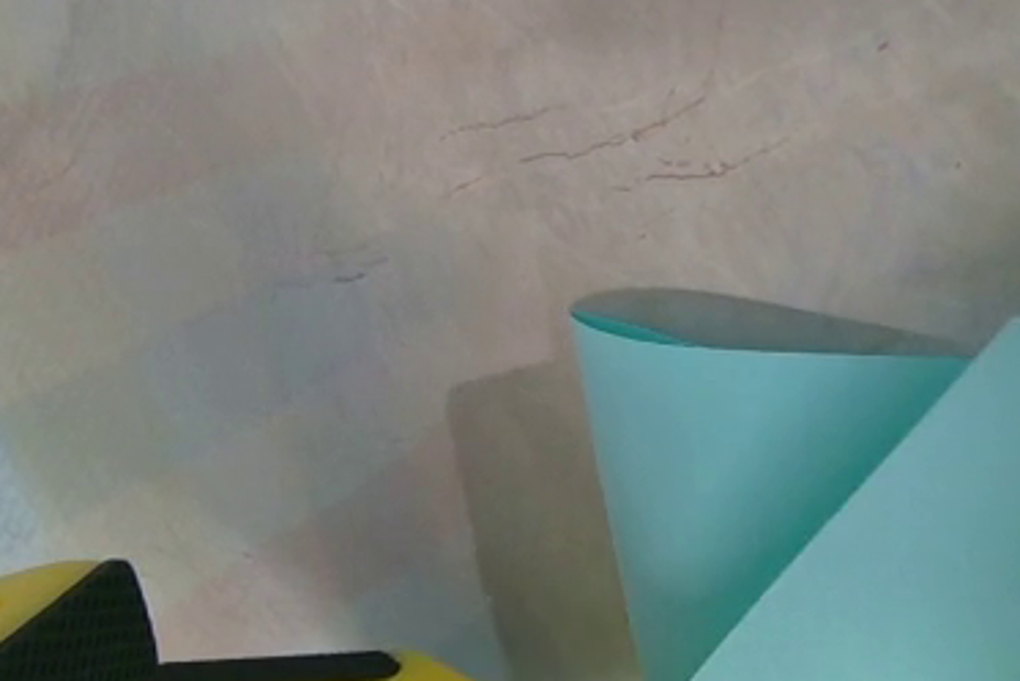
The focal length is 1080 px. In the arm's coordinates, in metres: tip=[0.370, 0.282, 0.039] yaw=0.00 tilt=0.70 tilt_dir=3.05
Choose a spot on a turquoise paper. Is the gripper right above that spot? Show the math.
Turquoise paper: at (876, 592)
Going straight down, the gripper lands at: (789, 472)
Offset right in the image: about 0.016 m
Offset up in the image: about 0.002 m
Image right, in the arm's axes = (cos(yaw), sin(yaw)) = (cos(0.00), sin(0.00)) = (1.000, 0.000)
Image up, in the arm's axes = (-sin(yaw), cos(yaw)) = (0.000, 1.000)
Move = offset right * image right + offset up * image up = 0.016 * (1.000, 0.000) + 0.002 * (0.000, 1.000) = (0.016, 0.002) m
Target = tip + move = (0.370, 0.282) + (0.016, 0.002) = (0.386, 0.284) m
Distance to move = sqrt(0.016^2 + 0.002^2) = 0.016 m
Lined up (within 0.02 m)? 0.016 < 0.02, so yes
